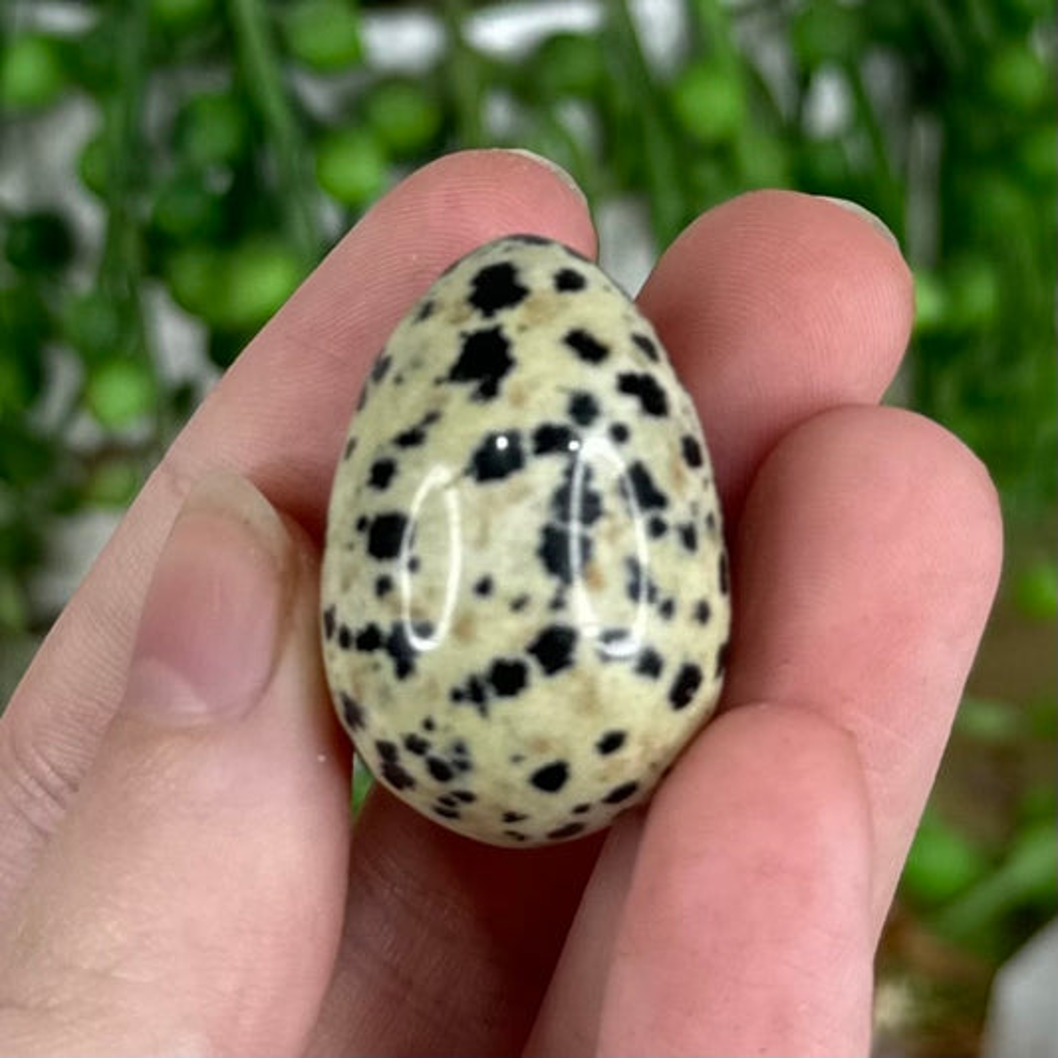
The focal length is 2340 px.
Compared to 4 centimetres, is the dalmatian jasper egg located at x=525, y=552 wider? No
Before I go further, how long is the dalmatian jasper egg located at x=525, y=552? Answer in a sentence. From one end to the other, the dalmatian jasper egg located at x=525, y=552 is roughly 3.3 centimetres.
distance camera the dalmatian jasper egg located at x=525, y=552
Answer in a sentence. The distance between the camera and the dalmatian jasper egg located at x=525, y=552 comes out to 12.5 centimetres.
